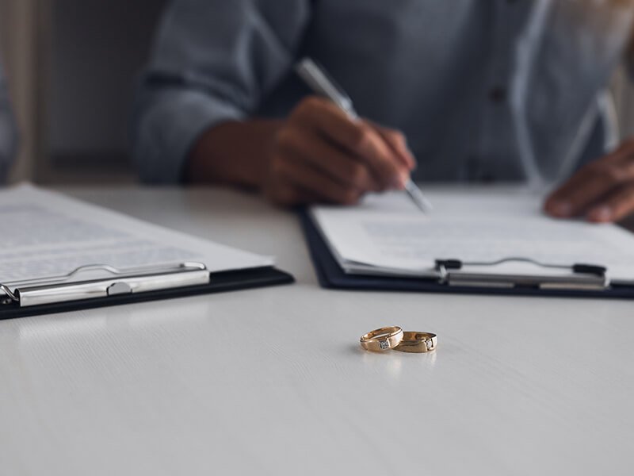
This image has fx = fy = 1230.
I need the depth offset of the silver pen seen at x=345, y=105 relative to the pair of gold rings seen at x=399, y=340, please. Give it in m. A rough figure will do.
Approximately 0.37 m
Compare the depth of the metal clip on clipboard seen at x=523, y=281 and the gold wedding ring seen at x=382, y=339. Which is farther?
The metal clip on clipboard
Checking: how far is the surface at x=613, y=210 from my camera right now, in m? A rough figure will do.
Approximately 0.92 m
